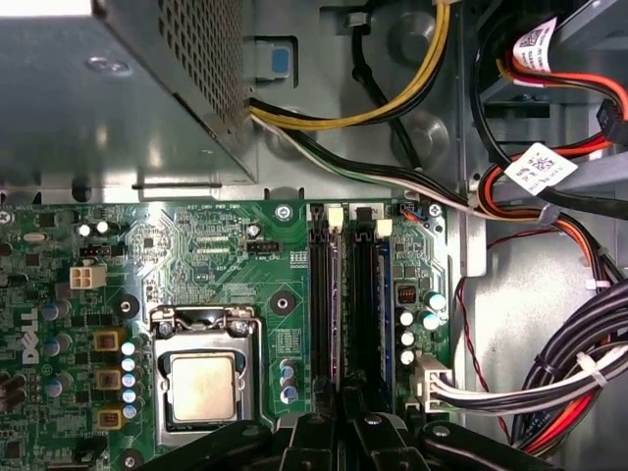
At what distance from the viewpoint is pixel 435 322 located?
0.596ft

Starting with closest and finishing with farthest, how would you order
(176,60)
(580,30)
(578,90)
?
1. (176,60)
2. (580,30)
3. (578,90)

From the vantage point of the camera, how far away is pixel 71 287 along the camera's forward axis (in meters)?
0.17

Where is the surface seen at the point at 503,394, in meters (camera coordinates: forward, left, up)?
(0.146, -0.072, -0.058)

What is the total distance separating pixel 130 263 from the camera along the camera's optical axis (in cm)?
18.6

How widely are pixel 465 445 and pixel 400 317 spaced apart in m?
0.09

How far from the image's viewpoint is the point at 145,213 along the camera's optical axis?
18.6 centimetres

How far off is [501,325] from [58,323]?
0.736 ft

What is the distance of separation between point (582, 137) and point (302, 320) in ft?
0.56

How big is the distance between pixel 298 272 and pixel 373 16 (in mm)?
136

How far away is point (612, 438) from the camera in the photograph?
0.695ft

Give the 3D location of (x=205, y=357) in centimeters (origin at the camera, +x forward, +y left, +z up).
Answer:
(18.2, 5.0, -5.5)

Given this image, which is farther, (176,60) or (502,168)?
(502,168)

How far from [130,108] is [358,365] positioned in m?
0.14

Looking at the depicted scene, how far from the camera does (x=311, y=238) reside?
18.2cm

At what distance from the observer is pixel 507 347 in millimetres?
206

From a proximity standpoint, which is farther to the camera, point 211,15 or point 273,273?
point 273,273

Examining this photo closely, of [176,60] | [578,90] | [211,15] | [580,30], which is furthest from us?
[578,90]

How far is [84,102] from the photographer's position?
74 millimetres

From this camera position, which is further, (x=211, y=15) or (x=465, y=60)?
(x=465, y=60)

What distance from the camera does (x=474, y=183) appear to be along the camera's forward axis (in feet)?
0.64

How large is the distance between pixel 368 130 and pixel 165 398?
16.4 cm

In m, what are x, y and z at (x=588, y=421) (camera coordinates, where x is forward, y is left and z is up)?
(0.211, -0.152, -0.099)
